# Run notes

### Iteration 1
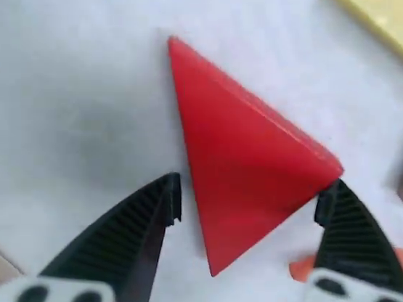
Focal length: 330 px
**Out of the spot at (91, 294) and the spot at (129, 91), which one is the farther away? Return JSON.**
{"result": "spot at (129, 91)"}


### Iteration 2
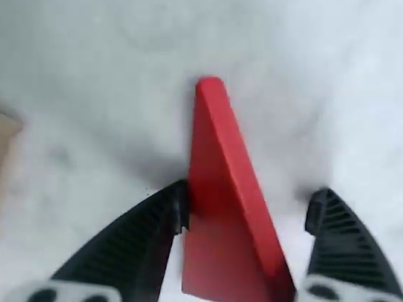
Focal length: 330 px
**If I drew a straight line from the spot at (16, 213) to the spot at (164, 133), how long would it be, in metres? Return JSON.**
{"result_m": 0.073}

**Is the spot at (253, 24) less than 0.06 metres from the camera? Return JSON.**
{"result": false}

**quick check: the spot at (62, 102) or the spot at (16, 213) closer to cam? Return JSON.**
{"result": "spot at (62, 102)"}


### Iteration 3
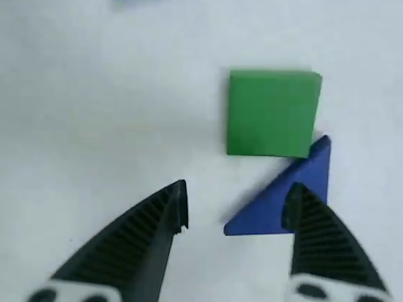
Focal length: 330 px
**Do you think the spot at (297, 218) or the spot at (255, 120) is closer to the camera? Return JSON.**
{"result": "spot at (297, 218)"}

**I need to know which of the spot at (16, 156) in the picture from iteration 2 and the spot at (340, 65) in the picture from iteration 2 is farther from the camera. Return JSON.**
{"result": "spot at (16, 156) in the picture from iteration 2"}


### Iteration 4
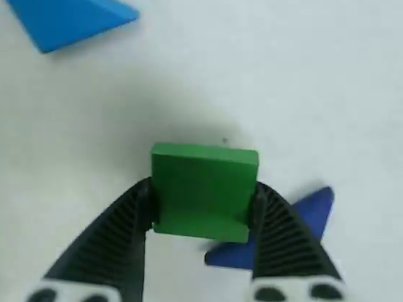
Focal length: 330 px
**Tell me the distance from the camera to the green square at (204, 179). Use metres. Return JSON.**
{"result_m": 0.112}

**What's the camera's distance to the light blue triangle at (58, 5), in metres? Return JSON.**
{"result_m": 0.096}


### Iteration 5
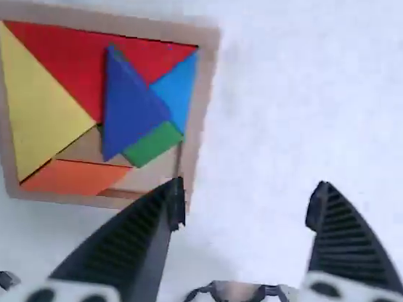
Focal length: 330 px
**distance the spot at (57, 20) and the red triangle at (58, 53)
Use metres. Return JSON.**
{"result_m": 0.016}

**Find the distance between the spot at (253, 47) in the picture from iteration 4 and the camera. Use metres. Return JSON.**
{"result_m": 0.104}

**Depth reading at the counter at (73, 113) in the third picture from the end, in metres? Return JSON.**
{"result_m": 0.148}

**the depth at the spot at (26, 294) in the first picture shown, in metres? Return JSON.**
{"result_m": 0.073}

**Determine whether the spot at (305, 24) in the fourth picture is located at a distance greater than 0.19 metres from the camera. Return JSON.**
{"result": false}

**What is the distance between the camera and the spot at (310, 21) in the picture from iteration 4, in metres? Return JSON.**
{"result_m": 0.098}

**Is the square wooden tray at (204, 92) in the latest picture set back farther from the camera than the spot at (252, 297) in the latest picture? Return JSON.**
{"result": false}

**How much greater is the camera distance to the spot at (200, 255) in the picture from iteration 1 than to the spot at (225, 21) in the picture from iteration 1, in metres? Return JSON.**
{"result_m": 0.048}

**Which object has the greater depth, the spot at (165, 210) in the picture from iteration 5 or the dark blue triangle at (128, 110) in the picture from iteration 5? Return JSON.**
{"result": "dark blue triangle at (128, 110) in the picture from iteration 5"}

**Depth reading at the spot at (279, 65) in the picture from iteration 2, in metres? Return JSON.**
{"result_m": 0.089}

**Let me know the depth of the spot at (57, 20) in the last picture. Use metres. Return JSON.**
{"result_m": 0.152}

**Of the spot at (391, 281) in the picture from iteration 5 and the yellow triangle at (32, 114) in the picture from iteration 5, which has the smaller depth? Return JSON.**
{"result": "spot at (391, 281) in the picture from iteration 5"}

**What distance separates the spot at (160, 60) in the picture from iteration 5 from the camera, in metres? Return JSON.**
{"result_m": 0.161}

